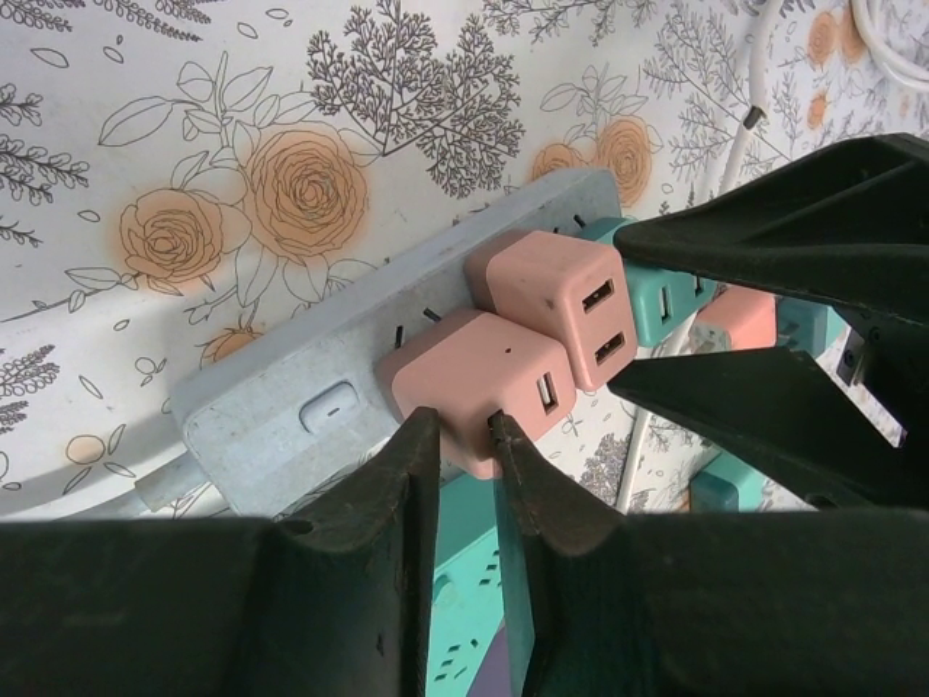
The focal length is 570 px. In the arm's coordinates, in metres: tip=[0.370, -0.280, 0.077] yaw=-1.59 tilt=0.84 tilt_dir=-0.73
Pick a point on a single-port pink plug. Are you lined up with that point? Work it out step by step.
Single-port pink plug: at (472, 385)
Spot straight below the gripper: (463, 421)
Error right in the image ~ 0.005 m
Error up in the image ~ 0.008 m
Image right, in the arm's axes = (cos(yaw), sin(yaw)) = (cos(-1.59), sin(-1.59)) = (-0.019, -1.000)
Image up, in the arm's axes = (-sin(yaw), cos(yaw)) = (1.000, -0.019)
Move = error right * image right + error up * image up = 0.005 * (-0.019, -1.000) + 0.008 * (1.000, -0.019) = (0.008, -0.005) m
Goal = tip + move = (0.370, -0.280) + (0.008, -0.005) = (0.378, -0.285) m
Length of the move = sqrt(0.008**2 + (-0.005)**2) = 0.009 m
Lined up (within 0.02 m)? 0.009 < 0.02, so yes
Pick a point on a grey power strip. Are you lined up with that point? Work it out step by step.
Grey power strip: at (276, 400)
Spot straight below the gripper: (463, 421)
Error right in the image ~ -0.036 m
Error up in the image ~ 0.001 m
Image right, in the arm's axes = (cos(yaw), sin(yaw)) = (cos(-1.59), sin(-1.59)) = (-0.019, -1.000)
Image up, in the arm's axes = (-sin(yaw), cos(yaw)) = (1.000, -0.019)
Move = error right * image right + error up * image up = -0.036 * (-0.019, -1.000) + 0.001 * (1.000, -0.019) = (0.002, 0.036) m
Goal = tip + move = (0.370, -0.280) + (0.002, 0.036) = (0.372, -0.244) m
Length of the move = sqrt(0.002**2 + 0.036**2) = 0.036 m
Lined up (within 0.02 m)? 0.036 >= 0.02, so no
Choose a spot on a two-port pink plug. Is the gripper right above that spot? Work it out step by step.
Two-port pink plug: at (545, 291)
Spot straight below the gripper: (463, 421)
Error right in the image ~ 0.027 m
Error up in the image ~ 0.032 m
Image right, in the arm's axes = (cos(yaw), sin(yaw)) = (cos(-1.59), sin(-1.59)) = (-0.019, -1.000)
Image up, in the arm's axes = (-sin(yaw), cos(yaw)) = (1.000, -0.019)
Move = error right * image right + error up * image up = 0.027 * (-0.019, -1.000) + 0.032 * (1.000, -0.019) = (0.031, -0.028) m
Goal = tip + move = (0.370, -0.280) + (0.031, -0.028) = (0.401, -0.308) m
Length of the move = sqrt(0.031**2 + (-0.028)**2) = 0.042 m
Lined up (within 0.02 m)? 0.042 >= 0.02, so no
